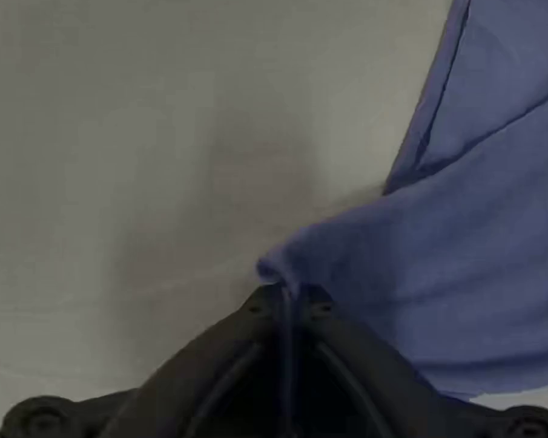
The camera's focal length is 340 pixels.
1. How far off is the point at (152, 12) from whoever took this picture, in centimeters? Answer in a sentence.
The point at (152, 12) appears at a camera distance of 18.4 centimeters.
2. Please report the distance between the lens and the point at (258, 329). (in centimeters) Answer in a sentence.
The point at (258, 329) lies at roughly 8.7 centimeters from the camera.
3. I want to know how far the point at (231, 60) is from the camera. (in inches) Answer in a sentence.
The estimated depth of the point at (231, 60) from the camera is 6.9 inches.
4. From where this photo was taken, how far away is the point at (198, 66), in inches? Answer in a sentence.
The point at (198, 66) appears at a camera distance of 6.9 inches.
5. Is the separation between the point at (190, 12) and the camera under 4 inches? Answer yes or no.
no
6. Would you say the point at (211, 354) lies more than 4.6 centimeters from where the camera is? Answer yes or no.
yes
